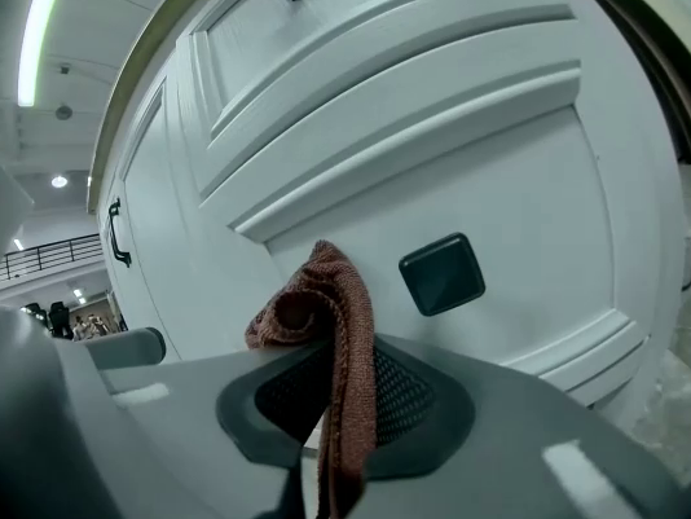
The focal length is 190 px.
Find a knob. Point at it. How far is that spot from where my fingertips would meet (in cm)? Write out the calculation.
Where the fingertips would meet: at (344, 329), depth ≈ 10.7 cm
Knob: at (444, 275), depth ≈ 7.7 cm
Forward = object depth - fingertip depth = 7.7 - 10.7 = -3.0 cm
Right of the fingertips ≈ 4.4 cm
Down from the fingertips ≈ -3.8 cm
Straight-line distance = √(forward² + right² + down²) = √((-3.0)² + 4.4² + (-3.8)²) = 6.5 cm
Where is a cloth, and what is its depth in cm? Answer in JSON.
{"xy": [356, 360], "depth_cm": 8.3}
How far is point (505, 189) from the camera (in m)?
0.078
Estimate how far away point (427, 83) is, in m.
0.074
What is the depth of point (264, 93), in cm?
9.8
